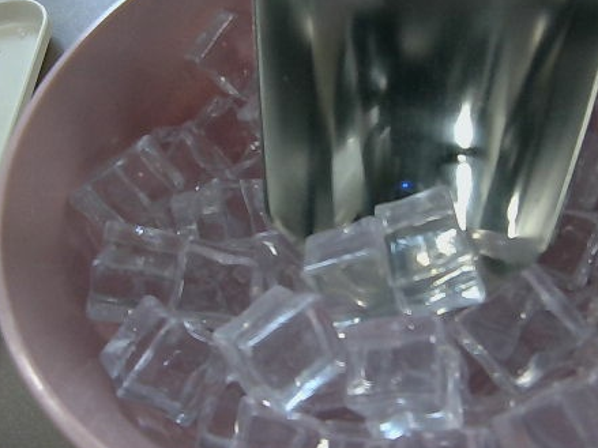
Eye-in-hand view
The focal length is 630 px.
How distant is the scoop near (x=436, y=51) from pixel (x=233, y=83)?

3.6 inches

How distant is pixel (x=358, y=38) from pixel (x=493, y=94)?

1.5 inches

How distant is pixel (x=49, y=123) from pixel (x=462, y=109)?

5.0 inches

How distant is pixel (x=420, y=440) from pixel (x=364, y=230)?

2.0 inches

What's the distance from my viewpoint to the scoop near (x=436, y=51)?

6.3 inches

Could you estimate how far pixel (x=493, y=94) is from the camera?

6.2 inches

